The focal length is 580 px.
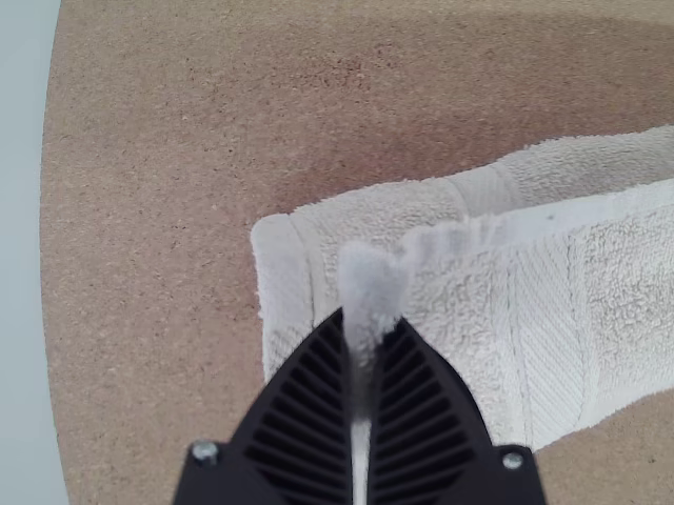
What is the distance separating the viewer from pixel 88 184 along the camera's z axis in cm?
20.0

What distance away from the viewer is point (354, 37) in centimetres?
22.0

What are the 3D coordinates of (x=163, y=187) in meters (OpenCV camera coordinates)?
(-0.073, -0.028, 0.201)

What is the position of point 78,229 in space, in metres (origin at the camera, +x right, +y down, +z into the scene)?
(-0.108, -0.013, 0.196)

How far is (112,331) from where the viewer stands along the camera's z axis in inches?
7.48

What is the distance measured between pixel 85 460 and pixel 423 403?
5.97 inches

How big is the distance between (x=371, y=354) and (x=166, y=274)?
0.355 ft

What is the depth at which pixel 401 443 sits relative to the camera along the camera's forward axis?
9.0cm

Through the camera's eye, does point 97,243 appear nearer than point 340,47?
Yes

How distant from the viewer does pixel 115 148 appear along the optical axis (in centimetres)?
20.3

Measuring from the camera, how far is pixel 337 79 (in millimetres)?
215

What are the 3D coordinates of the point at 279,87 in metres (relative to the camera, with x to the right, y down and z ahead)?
(-0.032, -0.067, 0.213)

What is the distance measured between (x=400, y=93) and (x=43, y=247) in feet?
0.500

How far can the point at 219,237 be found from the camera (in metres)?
0.199

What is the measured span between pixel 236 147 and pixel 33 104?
0.333 feet

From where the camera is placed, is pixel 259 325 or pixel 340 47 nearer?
pixel 259 325

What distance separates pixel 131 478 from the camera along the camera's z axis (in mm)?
181

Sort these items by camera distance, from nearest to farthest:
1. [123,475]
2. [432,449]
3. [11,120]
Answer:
[432,449], [123,475], [11,120]

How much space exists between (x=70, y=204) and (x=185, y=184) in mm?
49

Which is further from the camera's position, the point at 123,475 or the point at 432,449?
the point at 123,475

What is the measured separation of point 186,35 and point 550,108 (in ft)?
0.503

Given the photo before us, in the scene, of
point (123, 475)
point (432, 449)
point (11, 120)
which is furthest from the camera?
point (11, 120)

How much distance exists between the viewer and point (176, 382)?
0.189 metres
